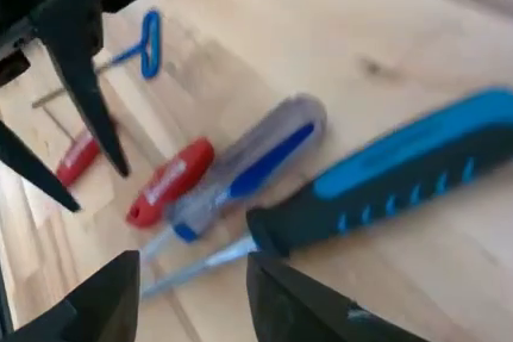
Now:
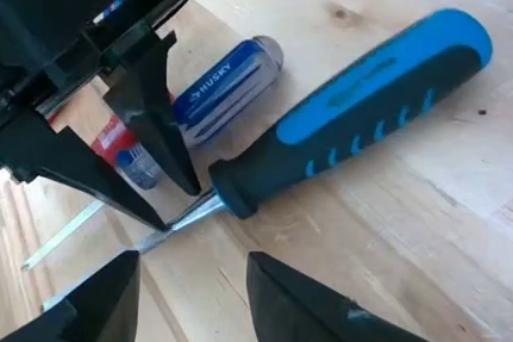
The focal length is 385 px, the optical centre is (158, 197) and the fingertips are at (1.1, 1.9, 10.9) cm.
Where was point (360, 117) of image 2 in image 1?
[396, 179]
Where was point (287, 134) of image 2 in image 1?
[324, 187]
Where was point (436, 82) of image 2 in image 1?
[476, 154]
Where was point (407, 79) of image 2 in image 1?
[447, 148]
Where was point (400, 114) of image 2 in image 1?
[439, 181]
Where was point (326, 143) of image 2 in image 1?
[361, 200]
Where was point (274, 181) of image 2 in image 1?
[306, 229]
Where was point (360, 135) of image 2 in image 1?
[395, 195]
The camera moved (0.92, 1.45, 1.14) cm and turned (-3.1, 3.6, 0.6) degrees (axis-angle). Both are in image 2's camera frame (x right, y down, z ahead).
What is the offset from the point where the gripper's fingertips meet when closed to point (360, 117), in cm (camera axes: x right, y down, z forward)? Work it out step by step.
In image 1: (396, 179)
Lens distortion: small
Corrected for the turn = (396, 179) rotated by (3.1, -3.6, -0.6) degrees = (364, 157)
Disparity in y = 157 - 117 = 40 px
Pixels from centre = 157 - 197 = -40 px
Depth = (focal length * move down - pixels from centre * move ahead) / disparity = (385 * 1.45 - (-40) * 1.14) / 40 = (558.25 - (-45.6)) / 40 = 603.85 / 40 = 15.1 cm
Right of the camera = (x - centre x) * depth / focal length = (360 - 158) * 15.1 / 385 = 7.9 cm
Down from the camera = (y - centre y) * depth / focal length = (117 - 197) * 15.1 / 385 = -3.1 cm
Offset = (right, down, depth) - fingertips = (7.9, -3.1, 15.1) - (1.1, 1.9, 10.9) = (6.8, -5.0, 4.2) cm
If I closed now, would that point be between the fingertips? no
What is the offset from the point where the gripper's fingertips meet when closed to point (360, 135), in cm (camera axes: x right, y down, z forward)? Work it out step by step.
In image 1: (395, 195)
Lens distortion: small
Corrected for the turn = (395, 195) rotated by (3.1, -3.6, -0.6) degrees = (363, 172)
Disparity in y = 172 - 135 = 37 px
Pixels from centre = 172 - 197 = -25 px
Depth = (focal length * move down - pixels from centre * move ahead) / disparity = (385 * 1.45 - (-25) * 1.14) / 37 = (558.25 - (-28.5)) / 37 = 586.75 / 37 = 15.9 cm
Right of the camera = (x - centre x) * depth / focal length = (360 - 158) * 15.9 / 385 = 8.3 cm
Down from the camera = (y - centre y) * depth / focal length = (135 - 197) * 15.9 / 385 = -2.6 cm
Offset = (right, down, depth) - fingertips = (8.3, -2.6, 15.9) - (1.1, 1.9, 10.9) = (7.2, -4.5, 5.0) cm
If I closed now, would that point be between the fingertips? no
